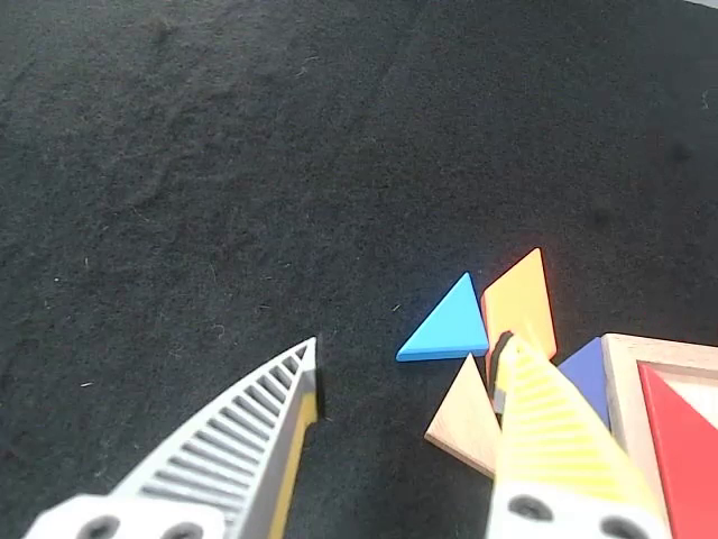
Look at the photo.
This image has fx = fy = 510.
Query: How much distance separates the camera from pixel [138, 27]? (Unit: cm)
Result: 27.7
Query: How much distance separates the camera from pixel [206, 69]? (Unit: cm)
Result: 26.6
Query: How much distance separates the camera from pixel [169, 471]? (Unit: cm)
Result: 8.7
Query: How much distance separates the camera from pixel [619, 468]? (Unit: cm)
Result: 8.3
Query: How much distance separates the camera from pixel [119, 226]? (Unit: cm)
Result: 21.3
